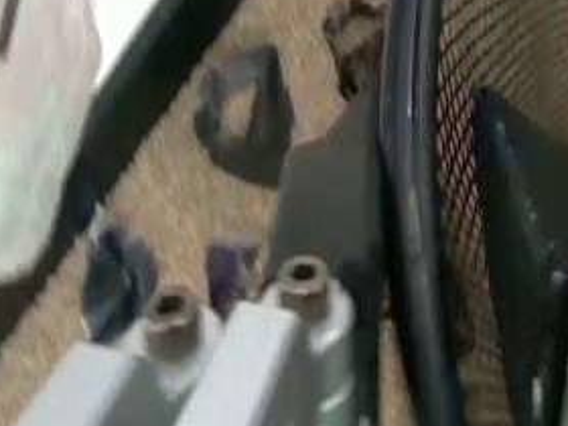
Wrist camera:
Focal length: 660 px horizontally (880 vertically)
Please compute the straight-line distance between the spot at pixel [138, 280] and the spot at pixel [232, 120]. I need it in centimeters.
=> 9.2 centimeters
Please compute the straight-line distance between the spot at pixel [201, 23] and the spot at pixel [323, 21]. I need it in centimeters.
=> 7.2 centimeters
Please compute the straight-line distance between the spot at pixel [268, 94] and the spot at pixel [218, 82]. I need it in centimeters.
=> 3.4 centimeters
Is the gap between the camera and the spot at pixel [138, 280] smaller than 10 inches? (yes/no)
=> no
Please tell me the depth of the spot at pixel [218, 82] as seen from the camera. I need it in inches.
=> 16.2 inches
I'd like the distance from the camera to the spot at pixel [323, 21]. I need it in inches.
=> 15.3 inches
